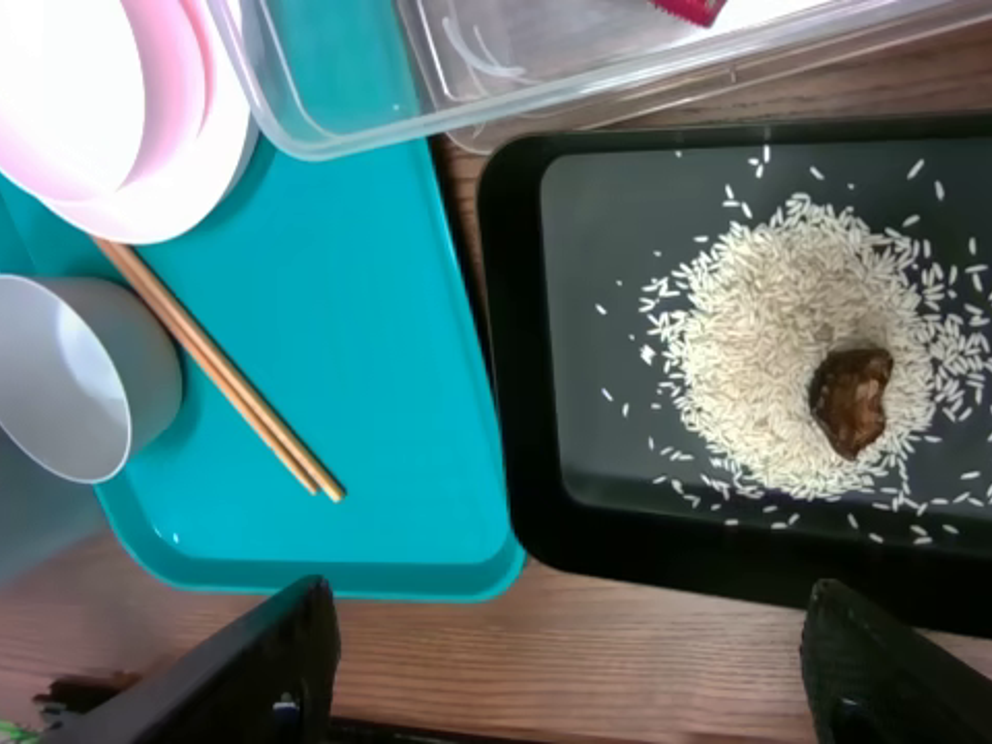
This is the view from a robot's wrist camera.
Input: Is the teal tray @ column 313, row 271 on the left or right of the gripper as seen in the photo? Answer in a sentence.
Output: To grasp the teal tray @ column 313, row 271, the jaws have to slide left.
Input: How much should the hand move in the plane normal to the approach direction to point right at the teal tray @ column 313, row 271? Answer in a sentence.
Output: In the end effector's frame, pointing the fingers straight at the teal tray @ column 313, row 271 calls for a shift of 13.0cm to the left and 2.4cm down.
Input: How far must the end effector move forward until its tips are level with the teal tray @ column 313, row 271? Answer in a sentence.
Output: Measured along the approach axis, the fingertips are short of the teal tray @ column 313, row 271 by 25.5cm.
